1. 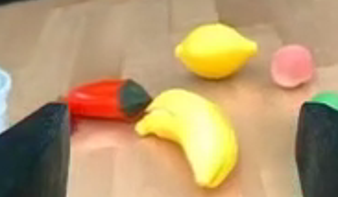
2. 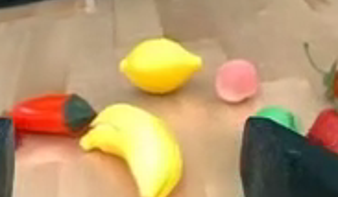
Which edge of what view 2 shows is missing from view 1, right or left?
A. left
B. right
B. right
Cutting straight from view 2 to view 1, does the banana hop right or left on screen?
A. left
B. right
B. right
